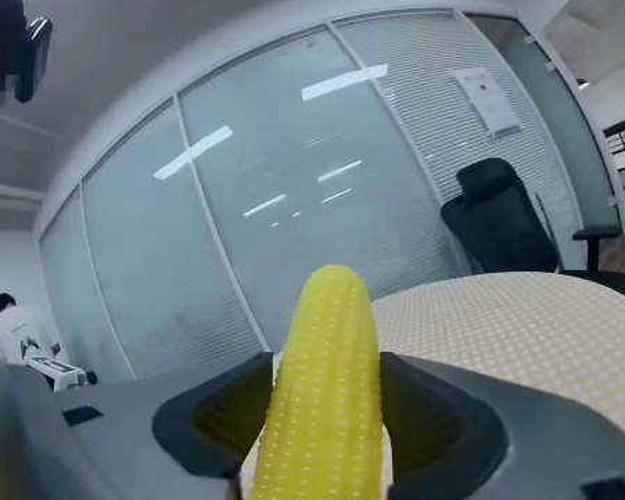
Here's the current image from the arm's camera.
[INFO] deeper of pixel [471, 107] and the black office chair seen at [512, 231]: pixel [471, 107]
[INFO] pixel [510, 352] distance to camera: 0.240 m
[INFO] pixel [291, 122] z distance from camera: 0.991 m
